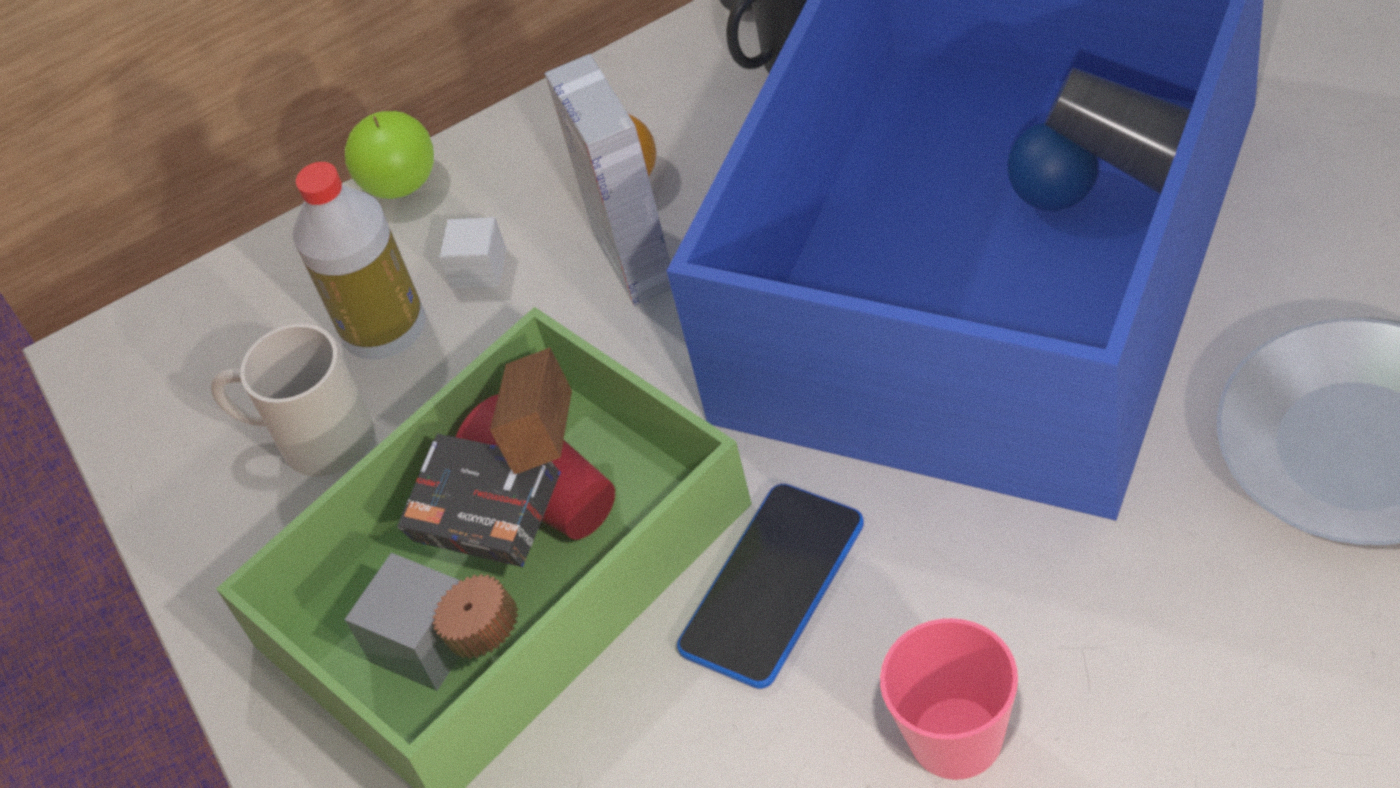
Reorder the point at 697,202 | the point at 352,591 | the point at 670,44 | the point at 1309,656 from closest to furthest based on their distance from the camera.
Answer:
the point at 1309,656
the point at 352,591
the point at 697,202
the point at 670,44

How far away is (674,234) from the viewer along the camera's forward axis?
1564 millimetres

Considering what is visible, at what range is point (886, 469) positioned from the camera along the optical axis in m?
1.40

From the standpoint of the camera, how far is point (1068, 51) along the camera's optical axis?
5.132ft

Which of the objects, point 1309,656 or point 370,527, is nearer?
point 1309,656

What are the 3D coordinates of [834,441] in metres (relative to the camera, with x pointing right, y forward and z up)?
(0.094, 1.398, -0.033)

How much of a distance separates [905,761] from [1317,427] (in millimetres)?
369

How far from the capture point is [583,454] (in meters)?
1.44

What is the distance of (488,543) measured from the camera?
1.32 m

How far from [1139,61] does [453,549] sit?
65.0 centimetres

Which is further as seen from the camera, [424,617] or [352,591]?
[352,591]

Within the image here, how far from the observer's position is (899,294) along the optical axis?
148.7 cm

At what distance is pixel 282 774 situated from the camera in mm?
1326

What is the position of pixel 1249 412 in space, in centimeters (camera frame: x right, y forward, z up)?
(37.3, 136.0, -1.3)

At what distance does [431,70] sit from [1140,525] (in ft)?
2.95

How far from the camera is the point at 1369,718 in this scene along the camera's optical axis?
122.6 cm

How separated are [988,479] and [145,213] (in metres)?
0.90
